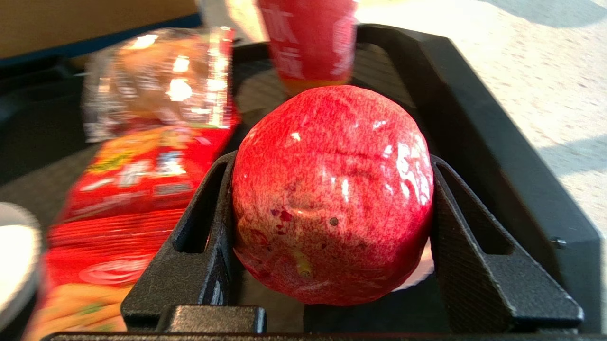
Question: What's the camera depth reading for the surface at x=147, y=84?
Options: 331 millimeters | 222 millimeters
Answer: 222 millimeters

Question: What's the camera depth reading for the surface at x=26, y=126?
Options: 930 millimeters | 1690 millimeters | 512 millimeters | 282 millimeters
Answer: 282 millimeters

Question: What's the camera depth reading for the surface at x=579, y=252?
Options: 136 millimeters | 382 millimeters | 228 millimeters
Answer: 136 millimeters

